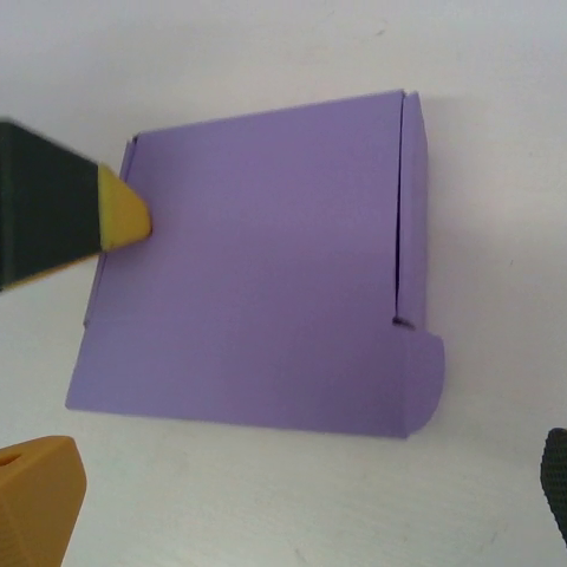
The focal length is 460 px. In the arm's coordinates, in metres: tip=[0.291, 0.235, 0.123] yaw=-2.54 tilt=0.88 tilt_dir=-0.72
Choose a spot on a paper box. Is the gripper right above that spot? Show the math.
Paper box: pixel (258, 272)
Going straight down, the gripper lands at: (398, 465)
Error right in the image ≈ -0.043 m
Error up in the image ≈ 0.071 m
Image right, in the arm's axes = (cos(yaw), sin(yaw)) = (cos(-2.54), sin(-2.54)) = (-0.824, -0.566)
Image up, in the arm's axes = (-sin(yaw), cos(yaw)) = (0.566, -0.824)
Move = error right × image right + error up × image up = -0.043 × (-0.824, -0.566) + 0.071 × (0.566, -0.824) = (0.076, -0.034) m
Goal = tip + move = (0.291, 0.235) + (0.076, -0.034) = (0.367, 0.201) m
Length of the move = √(0.076² + (-0.034)²) = 0.083 m
Lined up (within 0.02 m)? 0.083 ≥ 0.02, so no
